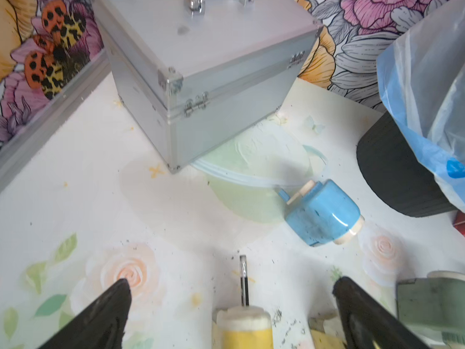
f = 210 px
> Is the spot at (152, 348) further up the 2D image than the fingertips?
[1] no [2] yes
[1]
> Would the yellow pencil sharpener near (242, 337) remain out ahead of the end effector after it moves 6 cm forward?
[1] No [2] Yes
[1]
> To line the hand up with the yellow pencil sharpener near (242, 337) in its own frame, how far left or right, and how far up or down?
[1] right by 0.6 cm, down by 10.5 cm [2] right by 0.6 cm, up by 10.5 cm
[1]
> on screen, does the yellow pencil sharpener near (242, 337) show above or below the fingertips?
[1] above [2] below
[2]
